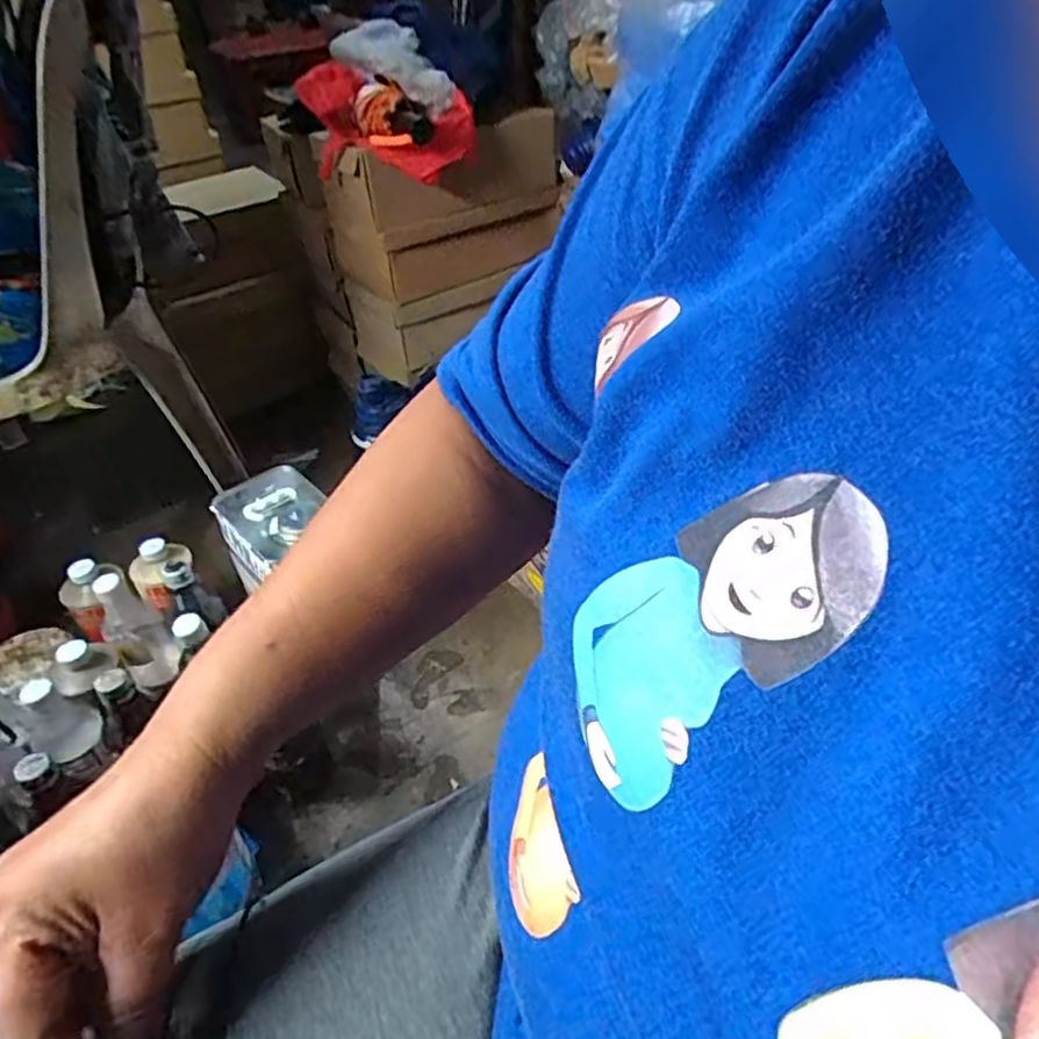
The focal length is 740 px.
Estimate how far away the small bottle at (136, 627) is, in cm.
88.0
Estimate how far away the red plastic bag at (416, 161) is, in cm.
96.9
